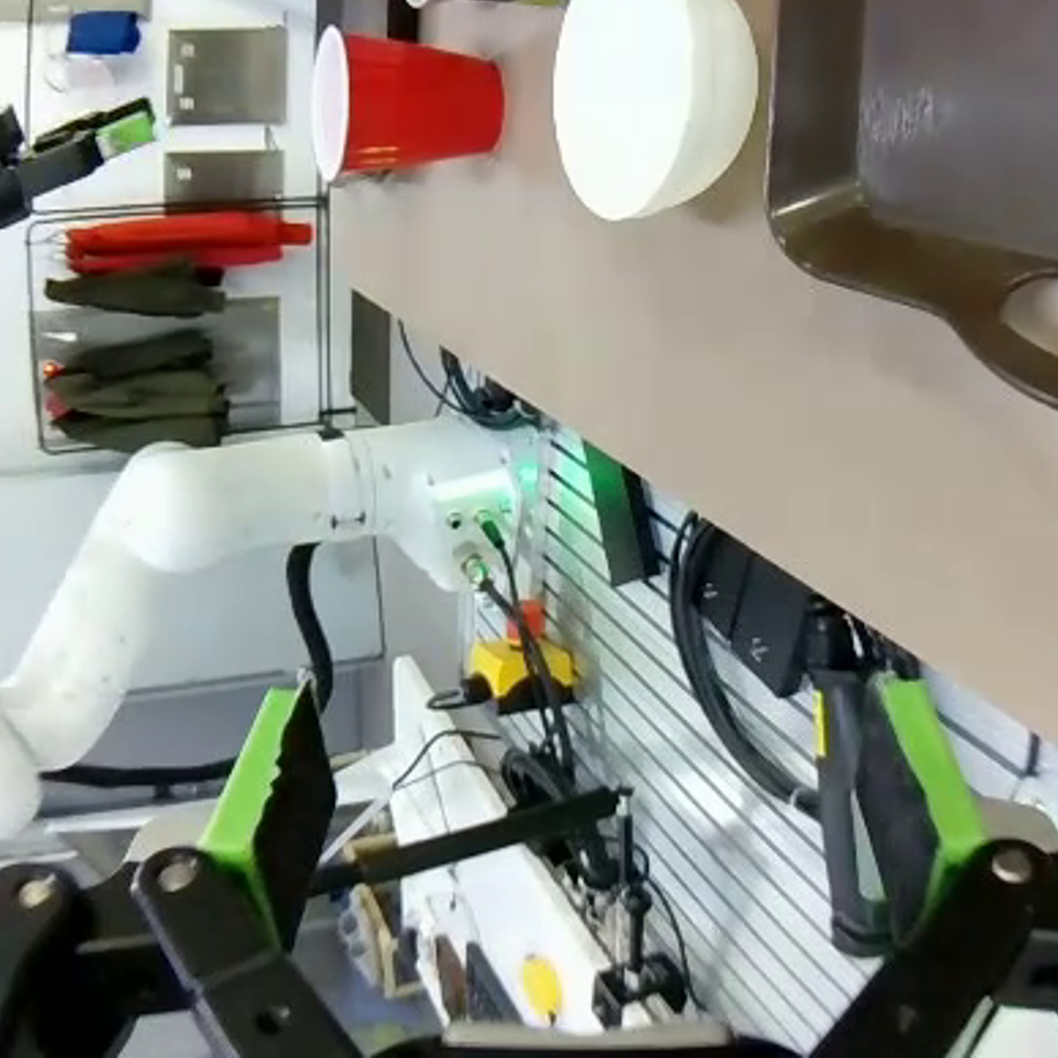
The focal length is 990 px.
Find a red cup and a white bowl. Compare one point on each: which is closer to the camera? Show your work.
Red cup: pixel (399, 104), depth ≈ 56.4 cm
White bowl: pixel (655, 61), depth ≈ 35.0 cm
Comparison: 35.0 < 56.4
Closer to the camera: white bowl
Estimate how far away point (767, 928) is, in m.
0.669
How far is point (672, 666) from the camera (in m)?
0.765
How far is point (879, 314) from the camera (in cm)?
33.1
